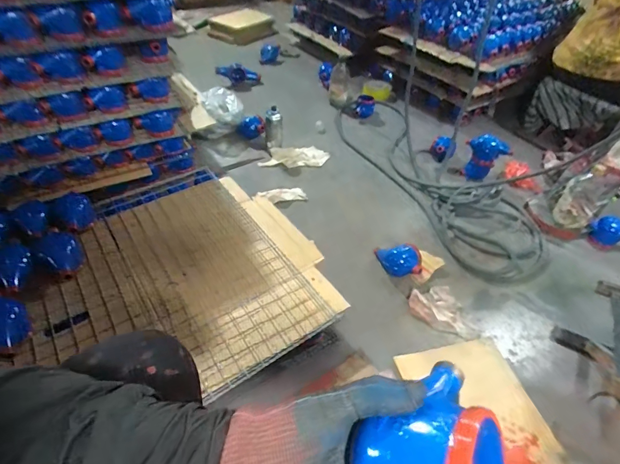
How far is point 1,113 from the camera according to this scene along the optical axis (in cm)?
84.9

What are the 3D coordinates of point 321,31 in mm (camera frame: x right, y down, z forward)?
(60, -1060, 1953)

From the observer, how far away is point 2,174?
945 mm

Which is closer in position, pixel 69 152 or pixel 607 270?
pixel 69 152

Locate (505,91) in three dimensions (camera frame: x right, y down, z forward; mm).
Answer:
(889, -641, 1682)

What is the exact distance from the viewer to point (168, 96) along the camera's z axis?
3.472 feet

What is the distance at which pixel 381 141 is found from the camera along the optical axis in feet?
5.410

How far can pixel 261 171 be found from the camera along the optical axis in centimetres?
136.7

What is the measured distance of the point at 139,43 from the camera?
94.3cm

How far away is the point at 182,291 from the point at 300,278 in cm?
27.4

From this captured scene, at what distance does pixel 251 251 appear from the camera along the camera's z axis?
943 mm

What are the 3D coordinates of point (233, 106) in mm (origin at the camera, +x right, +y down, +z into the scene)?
(-294, -481, 1416)

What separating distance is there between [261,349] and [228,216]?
41.4 centimetres

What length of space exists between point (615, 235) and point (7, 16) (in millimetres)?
1667

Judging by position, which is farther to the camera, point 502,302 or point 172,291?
point 502,302

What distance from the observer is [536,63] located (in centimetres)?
162.6

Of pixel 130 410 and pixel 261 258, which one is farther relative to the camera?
pixel 261 258

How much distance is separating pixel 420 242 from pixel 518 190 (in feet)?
1.608

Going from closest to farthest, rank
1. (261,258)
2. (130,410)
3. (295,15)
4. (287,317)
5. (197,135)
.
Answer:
(130,410) → (287,317) → (261,258) → (197,135) → (295,15)

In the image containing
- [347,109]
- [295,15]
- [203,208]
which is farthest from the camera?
[295,15]

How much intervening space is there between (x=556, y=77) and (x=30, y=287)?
185.8 centimetres

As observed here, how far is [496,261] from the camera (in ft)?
3.627

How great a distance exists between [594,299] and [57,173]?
1508 millimetres
